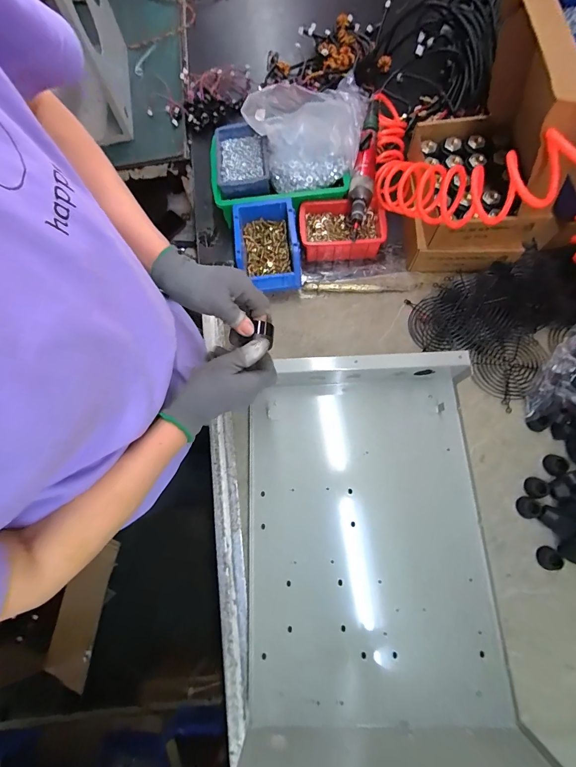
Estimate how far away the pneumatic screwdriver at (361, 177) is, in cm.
59.7
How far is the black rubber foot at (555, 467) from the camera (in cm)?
50.2
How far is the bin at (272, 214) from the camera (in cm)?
60.1
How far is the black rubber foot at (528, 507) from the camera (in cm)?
48.8
